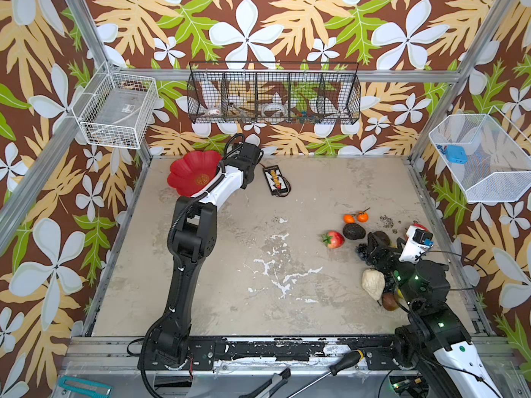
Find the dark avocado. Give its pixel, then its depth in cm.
(353, 231), 94.3 cm
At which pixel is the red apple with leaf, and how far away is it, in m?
(332, 239), 0.930 m
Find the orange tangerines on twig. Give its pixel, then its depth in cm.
(362, 216), 101.1 cm
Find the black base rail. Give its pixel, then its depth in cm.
(322, 354), 76.4 cm
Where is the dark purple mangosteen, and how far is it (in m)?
(382, 237), 0.934 m
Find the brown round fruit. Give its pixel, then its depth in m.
(390, 303), 0.804 m
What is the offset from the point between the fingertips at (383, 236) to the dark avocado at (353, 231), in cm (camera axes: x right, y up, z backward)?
-3.4, -1.4, -16.1
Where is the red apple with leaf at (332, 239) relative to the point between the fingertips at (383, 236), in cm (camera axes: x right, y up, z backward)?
-10.7, -4.0, -14.8
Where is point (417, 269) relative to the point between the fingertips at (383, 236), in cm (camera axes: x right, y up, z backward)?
-1.2, -3.4, 20.0
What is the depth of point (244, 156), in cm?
85.7
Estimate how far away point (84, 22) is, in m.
0.802
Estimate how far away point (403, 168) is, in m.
1.207
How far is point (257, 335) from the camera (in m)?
0.796
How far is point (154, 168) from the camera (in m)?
1.189
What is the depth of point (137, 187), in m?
1.179
